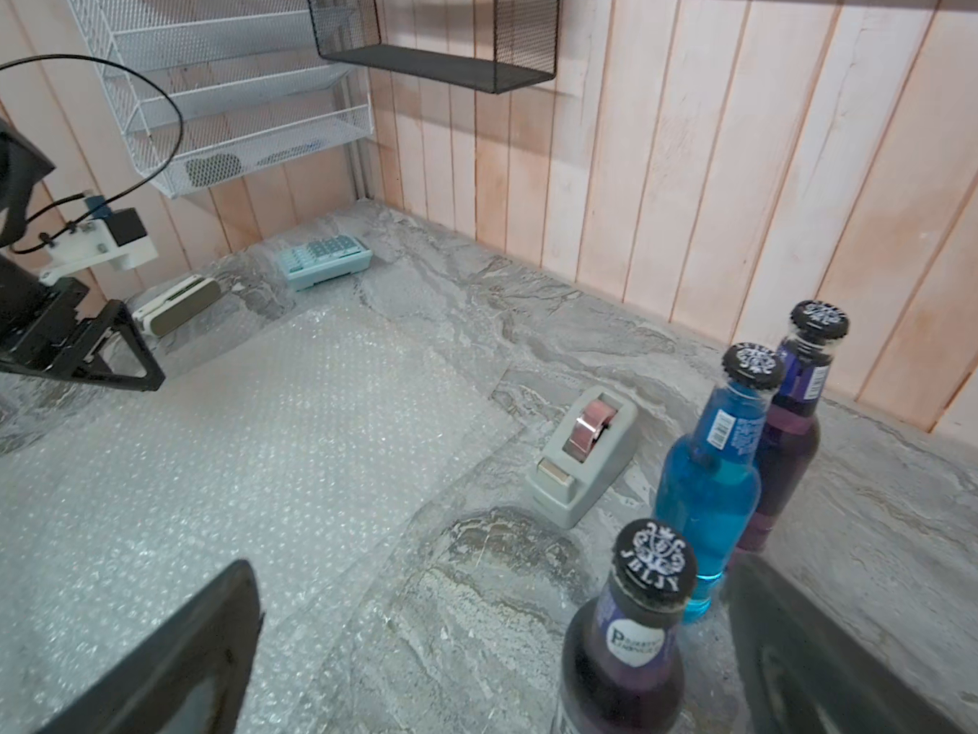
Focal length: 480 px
Q: Moving your eyes downward from the top of the picture, which do you hit first: the blue bottle at pixel x=707, y=492 or the labelled bottle at pixel x=620, y=657?
A: The blue bottle
Q: Seen from the camera, to align the gripper with the labelled bottle at pixel x=620, y=657, should I move the labelled bottle at pixel x=620, y=657 left or right?
A: Left
Q: Looking at this photo directly, which side of the picture is the blue bottle at pixel x=707, y=492 on, right or left?
A: Right
Q: Moving the bubble wrap at pixel x=283, y=456 away from the photo's centre by pulling: which side is the puller on, left or right?
A: Left
Q: If objects in the photo were listed from top to bottom, which of the blue bottle at pixel x=707, y=492 or the labelled bottle at pixel x=620, y=657 would come earlier?
A: The blue bottle
